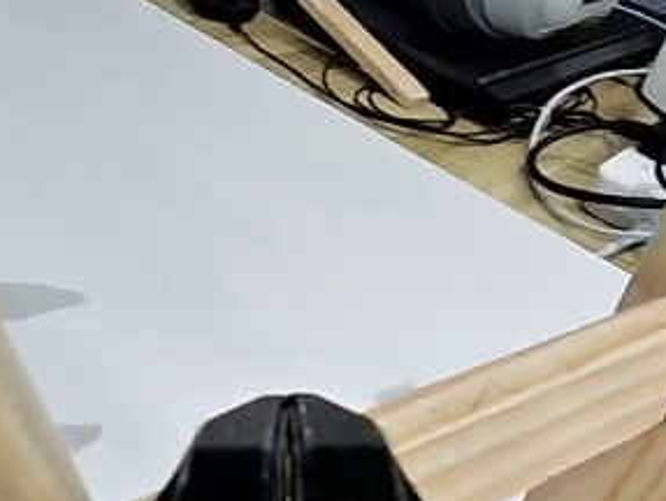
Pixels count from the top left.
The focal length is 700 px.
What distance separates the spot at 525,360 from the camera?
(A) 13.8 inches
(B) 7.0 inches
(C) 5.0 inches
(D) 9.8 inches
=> (C) 5.0 inches
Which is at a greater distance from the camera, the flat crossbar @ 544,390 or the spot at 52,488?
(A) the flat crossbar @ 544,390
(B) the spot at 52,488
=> (A) the flat crossbar @ 544,390
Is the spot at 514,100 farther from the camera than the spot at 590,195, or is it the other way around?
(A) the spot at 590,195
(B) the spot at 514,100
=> (B) the spot at 514,100
